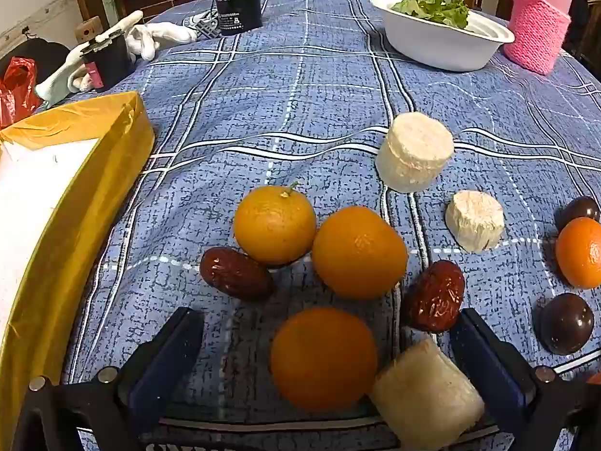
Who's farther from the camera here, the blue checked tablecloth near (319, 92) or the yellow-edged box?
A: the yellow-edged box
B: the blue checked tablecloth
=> B
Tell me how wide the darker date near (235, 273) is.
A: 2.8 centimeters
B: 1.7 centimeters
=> B
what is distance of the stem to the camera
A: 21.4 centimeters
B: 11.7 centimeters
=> B
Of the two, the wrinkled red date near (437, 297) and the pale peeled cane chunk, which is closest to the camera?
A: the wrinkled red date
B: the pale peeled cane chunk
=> B
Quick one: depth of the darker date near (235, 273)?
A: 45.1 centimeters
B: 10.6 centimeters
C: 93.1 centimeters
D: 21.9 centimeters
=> B
